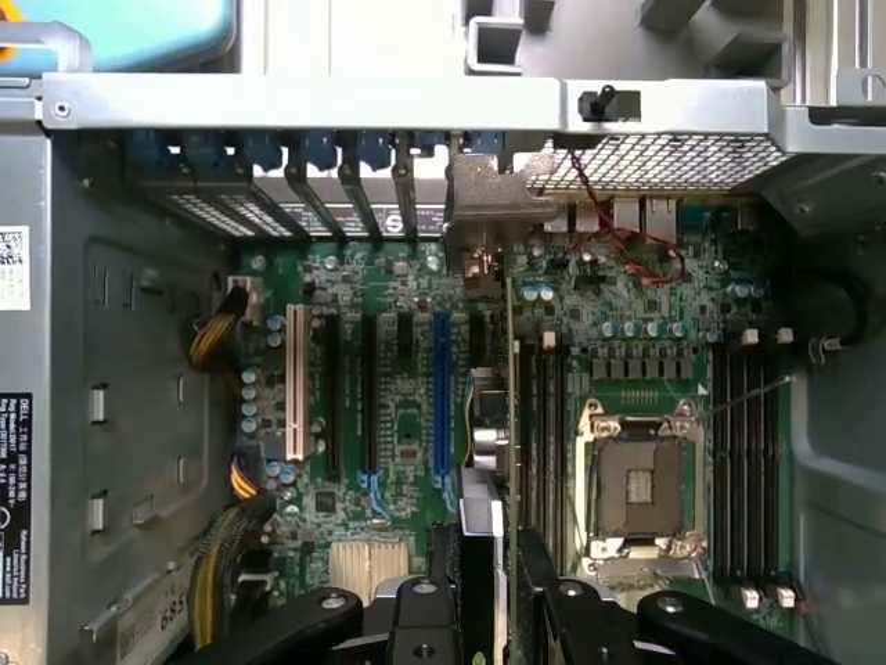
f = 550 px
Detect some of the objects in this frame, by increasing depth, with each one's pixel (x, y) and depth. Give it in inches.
1. metal computer case: [123, 468], 8.2 in
2. blue plastic container: [123, 35], 11.5 in

